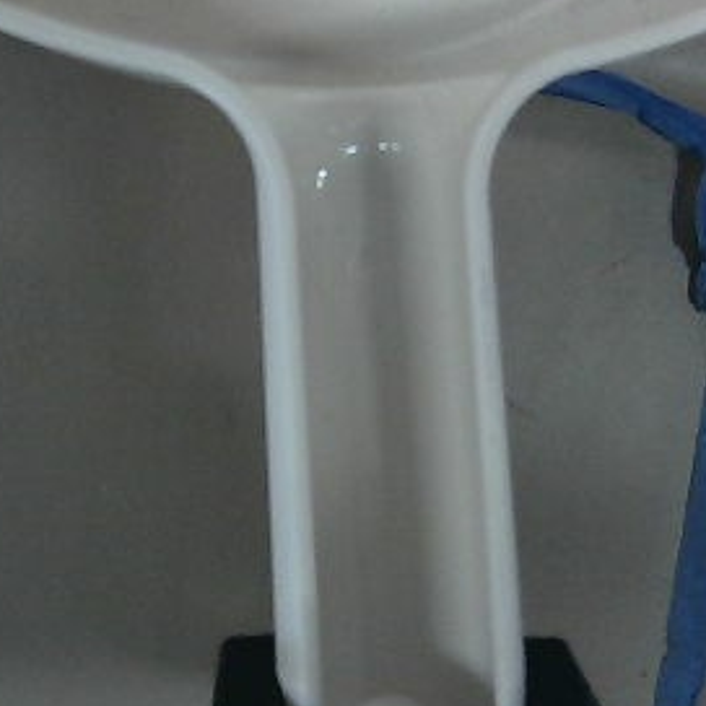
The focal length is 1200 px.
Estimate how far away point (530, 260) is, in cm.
25.5
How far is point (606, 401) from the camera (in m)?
0.255
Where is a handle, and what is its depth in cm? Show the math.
Location: (401, 634)
Endpoints: (270, 500), (506, 489)
Size in the image = √((506 - 270)² + (500 - 489)²) = 236 px
Physical size ≈ 3.1 cm
Depth = focal length · physical size / size in the image = 1200 · 3.1 / 236 = 15.8 cm
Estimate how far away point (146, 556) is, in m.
0.252
